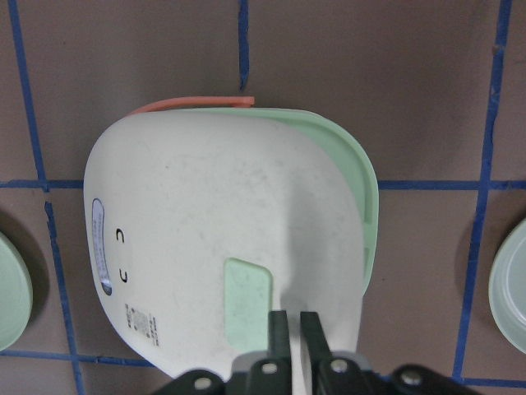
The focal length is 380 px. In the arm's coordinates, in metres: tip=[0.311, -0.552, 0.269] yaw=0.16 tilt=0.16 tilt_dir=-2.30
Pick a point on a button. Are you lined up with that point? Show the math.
Button: at (247, 300)
Going straight down, the gripper lands at: (296, 313)
Error right in the picture ≈ -0.025 m
Error up in the picture ≈ 0.000 m
Picture right, in the arm's axes = (cos(yaw), sin(yaw)) = (cos(0.16), sin(0.16)) = (0.987, 0.159)
Picture up, in the arm's axes = (-sin(yaw), cos(yaw)) = (-0.159, 0.987)
Move = error right × picture right + error up × picture up = -0.025 × (0.987, 0.159) + 0.000 × (-0.159, 0.987) = (-0.025, -0.004) m
New position = tip + move = (0.311, -0.552) + (-0.025, -0.004) = (0.286, -0.556) m
Length of the move = √((-0.025)² + (-0.004)²) = 0.025 m
Lined up (within 0.02 m)? 0.025 ≥ 0.02, so no
